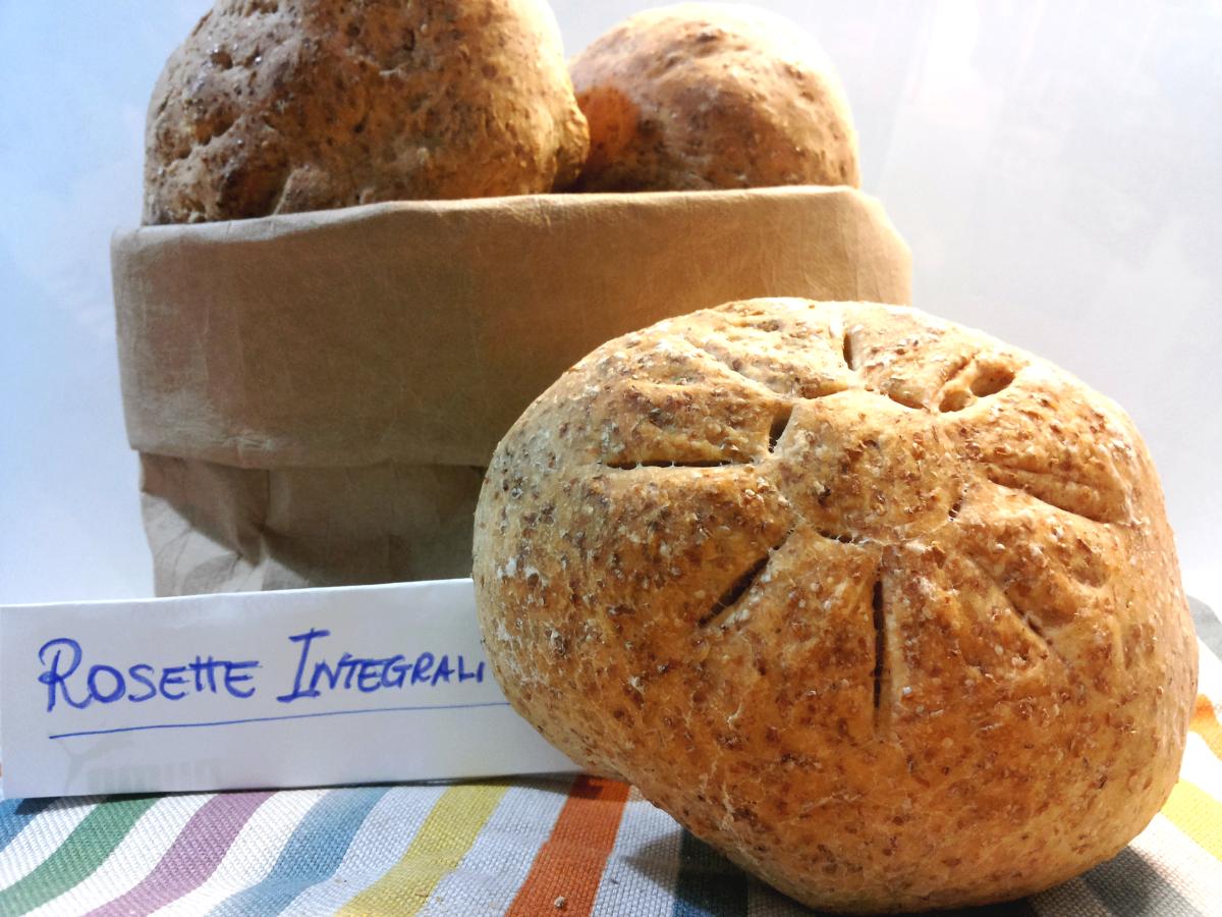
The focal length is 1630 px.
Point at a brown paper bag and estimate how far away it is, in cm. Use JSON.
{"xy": [417, 359], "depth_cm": 32.5}
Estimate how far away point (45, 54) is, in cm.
42.8
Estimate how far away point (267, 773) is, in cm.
30.9
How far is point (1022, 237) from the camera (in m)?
0.436
